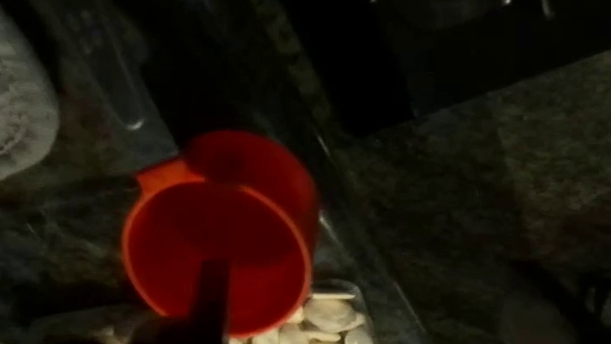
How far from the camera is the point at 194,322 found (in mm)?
124

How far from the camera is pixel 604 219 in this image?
458 mm

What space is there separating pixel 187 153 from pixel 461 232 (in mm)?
337

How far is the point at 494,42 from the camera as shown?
0.344m

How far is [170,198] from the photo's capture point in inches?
6.78

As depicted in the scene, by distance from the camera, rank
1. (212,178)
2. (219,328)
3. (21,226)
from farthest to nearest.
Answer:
1. (21,226)
2. (212,178)
3. (219,328)

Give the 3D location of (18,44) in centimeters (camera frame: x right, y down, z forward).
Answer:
(-7.3, -3.2, 15.7)

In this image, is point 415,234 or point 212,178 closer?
point 212,178

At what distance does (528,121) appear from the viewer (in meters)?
0.400

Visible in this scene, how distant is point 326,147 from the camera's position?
0.220 m

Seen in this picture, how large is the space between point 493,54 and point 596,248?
0.672ft

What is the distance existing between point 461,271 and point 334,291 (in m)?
0.282

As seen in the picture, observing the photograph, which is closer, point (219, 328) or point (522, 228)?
point (219, 328)

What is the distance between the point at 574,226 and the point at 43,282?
368 millimetres

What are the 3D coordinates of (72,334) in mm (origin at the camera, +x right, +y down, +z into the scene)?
(-93, 65, 241)

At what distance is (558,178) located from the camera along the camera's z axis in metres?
0.432

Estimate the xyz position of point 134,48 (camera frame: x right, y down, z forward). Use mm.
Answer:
(-45, -33, 167)

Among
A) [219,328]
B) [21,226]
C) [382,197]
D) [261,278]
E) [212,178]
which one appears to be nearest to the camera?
[219,328]

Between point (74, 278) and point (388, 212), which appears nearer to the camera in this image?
point (74, 278)

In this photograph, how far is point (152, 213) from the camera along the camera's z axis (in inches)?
6.68

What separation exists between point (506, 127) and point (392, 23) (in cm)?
11.4

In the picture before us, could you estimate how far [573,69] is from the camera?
0.375m

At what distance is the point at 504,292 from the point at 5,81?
43.9 cm
